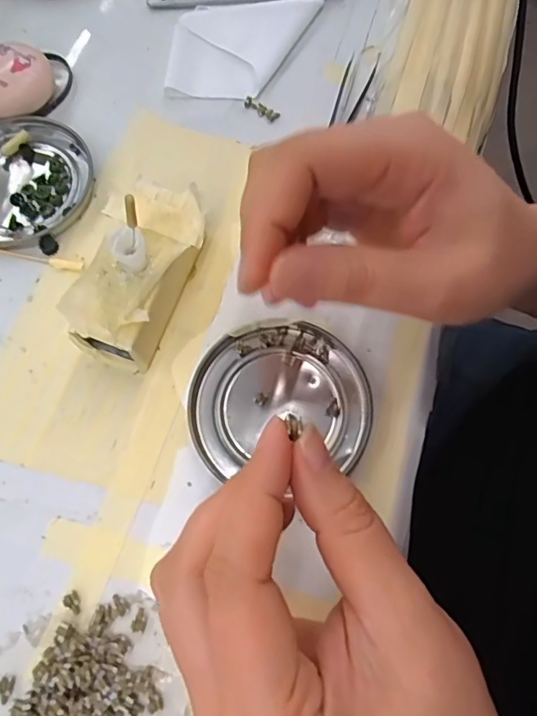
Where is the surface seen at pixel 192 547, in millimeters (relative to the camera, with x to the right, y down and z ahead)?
(-22, 54, 151)

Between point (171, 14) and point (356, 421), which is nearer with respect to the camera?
point (356, 421)

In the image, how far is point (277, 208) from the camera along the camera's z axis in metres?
0.14

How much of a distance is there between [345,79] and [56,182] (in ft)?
0.58

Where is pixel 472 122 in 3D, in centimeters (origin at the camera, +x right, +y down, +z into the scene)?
(12.1, -14.0, 29.0)

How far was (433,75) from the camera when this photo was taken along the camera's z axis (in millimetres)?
285

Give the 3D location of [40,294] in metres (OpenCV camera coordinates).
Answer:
(-0.115, -0.032, 0.254)

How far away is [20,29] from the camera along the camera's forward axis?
0.996 feet

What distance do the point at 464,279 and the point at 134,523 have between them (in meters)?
0.17

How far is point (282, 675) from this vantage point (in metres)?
0.13

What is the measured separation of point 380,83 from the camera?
0.948 ft

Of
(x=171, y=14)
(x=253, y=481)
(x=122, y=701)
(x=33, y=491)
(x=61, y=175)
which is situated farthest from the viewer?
(x=171, y=14)

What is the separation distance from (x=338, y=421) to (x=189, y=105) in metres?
0.20

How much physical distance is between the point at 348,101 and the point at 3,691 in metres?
0.32

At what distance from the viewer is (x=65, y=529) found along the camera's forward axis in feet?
0.74

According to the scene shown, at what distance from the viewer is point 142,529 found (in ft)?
0.74

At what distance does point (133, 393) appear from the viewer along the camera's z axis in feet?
0.78

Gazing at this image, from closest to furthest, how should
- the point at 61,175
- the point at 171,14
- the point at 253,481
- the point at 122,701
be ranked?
the point at 253,481
the point at 122,701
the point at 61,175
the point at 171,14

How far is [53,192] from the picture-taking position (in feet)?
0.88

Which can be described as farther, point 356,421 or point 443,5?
point 443,5

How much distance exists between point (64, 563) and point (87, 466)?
0.04m

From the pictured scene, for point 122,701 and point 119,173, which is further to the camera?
point 119,173

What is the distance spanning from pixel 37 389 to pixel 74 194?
4.19 inches
